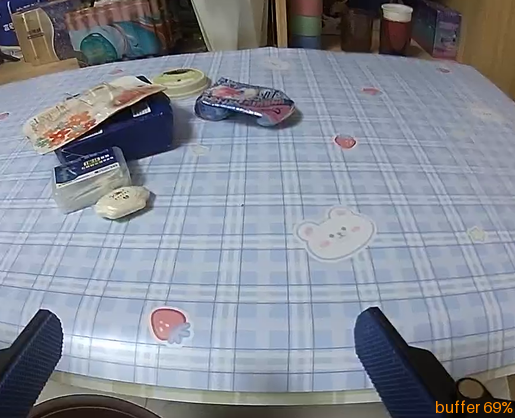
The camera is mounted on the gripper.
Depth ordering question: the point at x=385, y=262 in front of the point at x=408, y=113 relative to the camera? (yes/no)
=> Yes.
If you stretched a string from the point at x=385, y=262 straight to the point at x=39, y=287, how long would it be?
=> 28.1 centimetres.
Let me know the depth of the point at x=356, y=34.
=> 68.3 centimetres.
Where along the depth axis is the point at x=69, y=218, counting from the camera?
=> 31.8 centimetres.
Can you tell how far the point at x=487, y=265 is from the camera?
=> 26.7 centimetres.
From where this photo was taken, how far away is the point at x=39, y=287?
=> 25.7 centimetres.
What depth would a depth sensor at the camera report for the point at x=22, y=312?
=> 23.8 centimetres.
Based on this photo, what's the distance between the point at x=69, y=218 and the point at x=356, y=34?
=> 65.3 centimetres.
